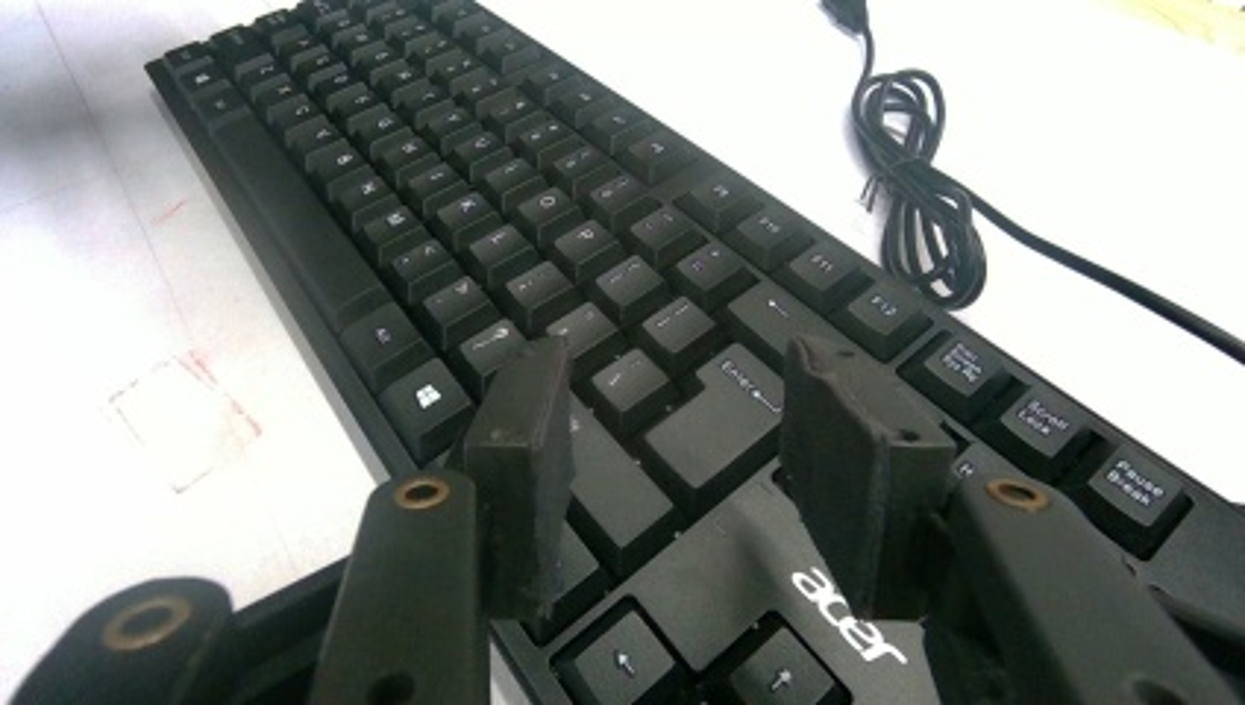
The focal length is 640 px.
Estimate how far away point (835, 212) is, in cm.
21.1
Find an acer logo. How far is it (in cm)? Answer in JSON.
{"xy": [861, 635], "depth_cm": 11.5}
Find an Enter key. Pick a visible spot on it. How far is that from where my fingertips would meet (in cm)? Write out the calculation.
Where the fingertips would meet: pixel (671, 388), depth ≈ 11.2 cm
Enter key: pixel (712, 445), depth ≈ 13.5 cm
Ahead = object depth - fingertip depth = 13.5 - 11.2 = 2.3 cm
Right of the fingertips ≈ 1.0 cm
Down from the fingertips ≈ 1.3 cm
Straight-line distance = sqrt(ahead^2 + right^2 + down^2) = sqrt(2.3^2 + 1.0^2 + 1.3^2) = 2.8 cm
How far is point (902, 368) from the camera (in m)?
0.147
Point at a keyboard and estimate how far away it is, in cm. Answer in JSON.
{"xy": [477, 212], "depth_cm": 18.2}
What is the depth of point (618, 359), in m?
0.152
